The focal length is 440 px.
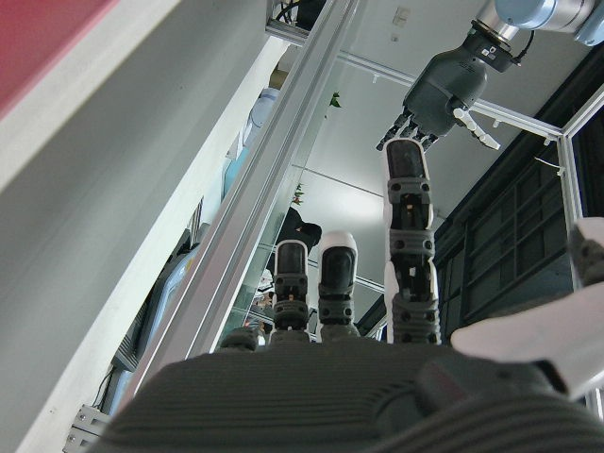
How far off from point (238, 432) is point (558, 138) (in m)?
1.641

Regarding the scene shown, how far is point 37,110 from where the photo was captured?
34.5cm

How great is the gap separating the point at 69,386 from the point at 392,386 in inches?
25.97

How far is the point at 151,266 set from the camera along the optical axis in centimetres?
79.1

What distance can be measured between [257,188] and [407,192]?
0.226 meters

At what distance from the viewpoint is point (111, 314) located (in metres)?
0.676

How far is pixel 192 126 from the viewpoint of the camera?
73.3 cm

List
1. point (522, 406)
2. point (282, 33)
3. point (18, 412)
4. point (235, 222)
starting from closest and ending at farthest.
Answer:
point (522, 406)
point (235, 222)
point (18, 412)
point (282, 33)

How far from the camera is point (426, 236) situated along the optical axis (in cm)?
16.8

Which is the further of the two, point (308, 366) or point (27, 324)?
point (27, 324)

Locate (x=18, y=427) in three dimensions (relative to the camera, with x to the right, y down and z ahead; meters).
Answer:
(-0.329, 0.229, 0.501)

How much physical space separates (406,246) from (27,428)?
567mm

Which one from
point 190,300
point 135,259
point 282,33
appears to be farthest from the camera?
point 282,33

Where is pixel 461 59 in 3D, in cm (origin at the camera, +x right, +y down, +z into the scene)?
(25.5, -27.3, 70.3)

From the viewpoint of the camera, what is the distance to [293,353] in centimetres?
8.9

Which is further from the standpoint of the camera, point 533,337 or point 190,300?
point 190,300

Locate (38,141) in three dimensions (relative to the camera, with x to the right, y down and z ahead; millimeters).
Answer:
(-219, -73, 361)

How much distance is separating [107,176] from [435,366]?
49.9 cm

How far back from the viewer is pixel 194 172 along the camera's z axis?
0.849m

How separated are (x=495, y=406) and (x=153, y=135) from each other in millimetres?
595

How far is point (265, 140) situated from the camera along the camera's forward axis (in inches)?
16.42

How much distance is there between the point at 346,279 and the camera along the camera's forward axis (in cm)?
21.0
